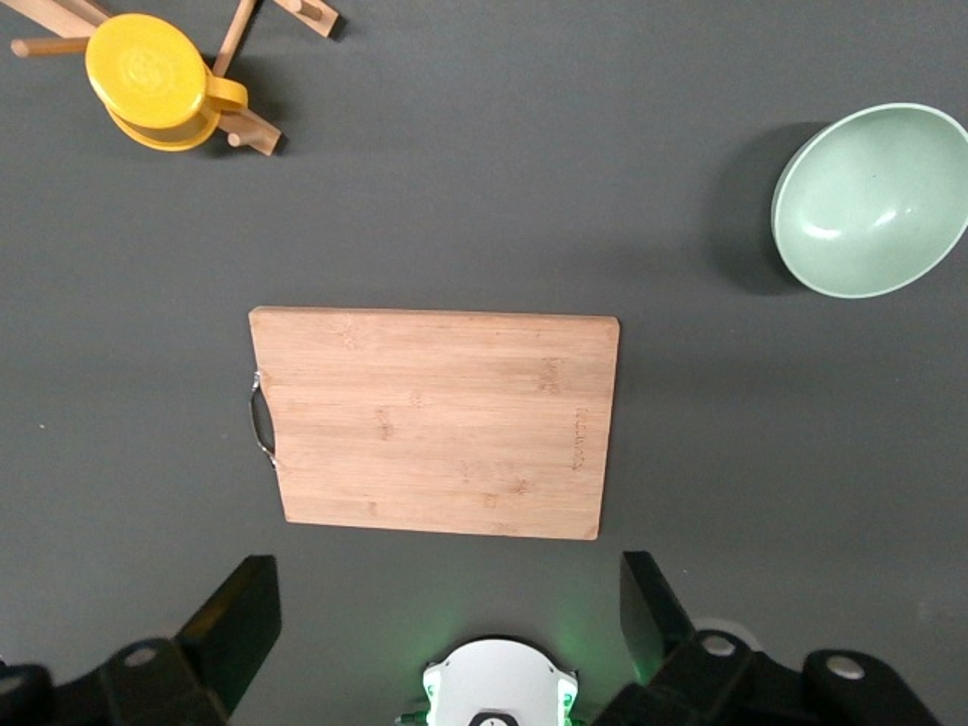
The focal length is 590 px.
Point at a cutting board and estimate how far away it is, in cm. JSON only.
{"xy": [428, 422], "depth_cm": 55.9}
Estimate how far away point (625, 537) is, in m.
0.609
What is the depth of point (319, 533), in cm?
64.1
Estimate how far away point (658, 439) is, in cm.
55.9
